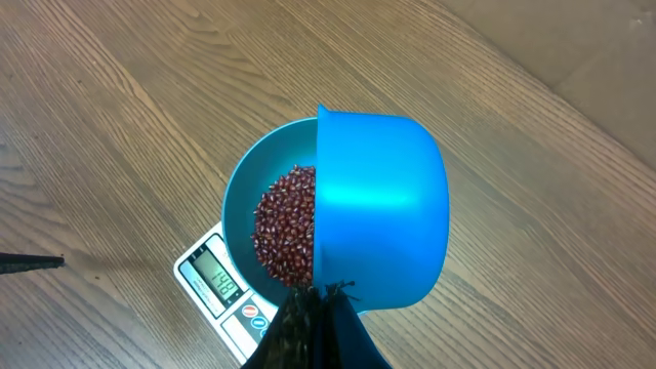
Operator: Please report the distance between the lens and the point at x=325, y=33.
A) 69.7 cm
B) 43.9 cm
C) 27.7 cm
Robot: B)
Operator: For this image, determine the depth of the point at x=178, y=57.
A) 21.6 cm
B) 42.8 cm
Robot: B)
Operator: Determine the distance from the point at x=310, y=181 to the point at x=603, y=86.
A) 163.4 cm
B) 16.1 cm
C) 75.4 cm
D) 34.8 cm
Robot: D)
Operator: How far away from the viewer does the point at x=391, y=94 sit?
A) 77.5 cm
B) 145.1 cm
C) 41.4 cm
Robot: C)
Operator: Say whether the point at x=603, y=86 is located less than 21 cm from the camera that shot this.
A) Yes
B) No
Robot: B)
